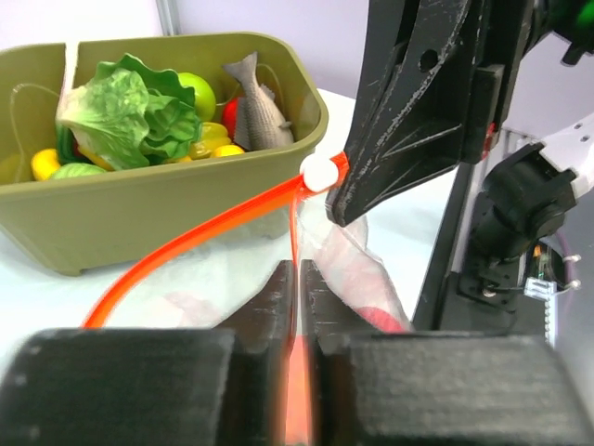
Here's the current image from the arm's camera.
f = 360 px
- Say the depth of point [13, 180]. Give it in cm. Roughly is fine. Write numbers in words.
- Forty-six centimetres.
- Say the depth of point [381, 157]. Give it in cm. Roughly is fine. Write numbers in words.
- Seventeen centimetres.
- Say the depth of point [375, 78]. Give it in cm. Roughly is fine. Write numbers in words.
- Seventeen centimetres.
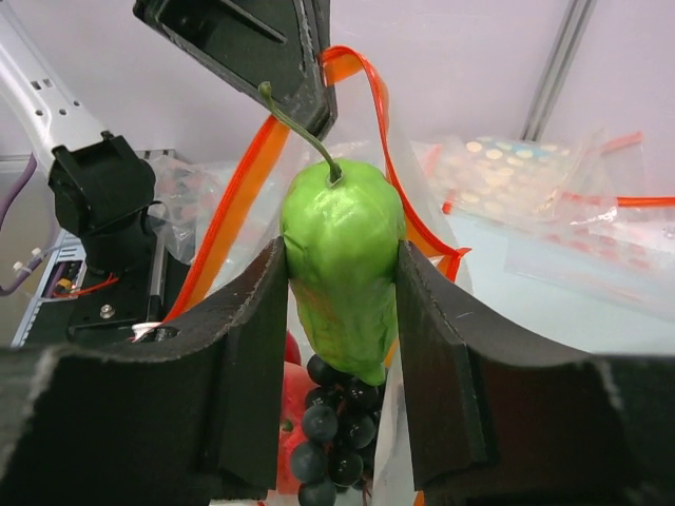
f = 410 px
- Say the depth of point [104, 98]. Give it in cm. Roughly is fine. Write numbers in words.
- Sixty-two centimetres.
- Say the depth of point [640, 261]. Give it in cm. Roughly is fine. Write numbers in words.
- Sixty-three centimetres.
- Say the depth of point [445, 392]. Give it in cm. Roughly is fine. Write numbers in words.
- Eight centimetres.
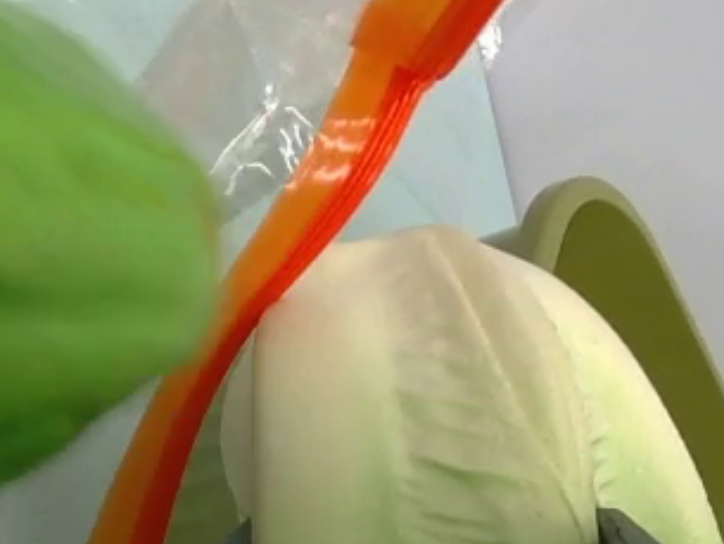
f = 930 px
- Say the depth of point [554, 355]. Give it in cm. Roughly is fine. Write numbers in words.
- Thirteen centimetres.
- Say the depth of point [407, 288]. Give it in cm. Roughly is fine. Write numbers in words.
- Thirteen centimetres.
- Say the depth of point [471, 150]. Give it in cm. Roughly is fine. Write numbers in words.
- Sixty-two centimetres.
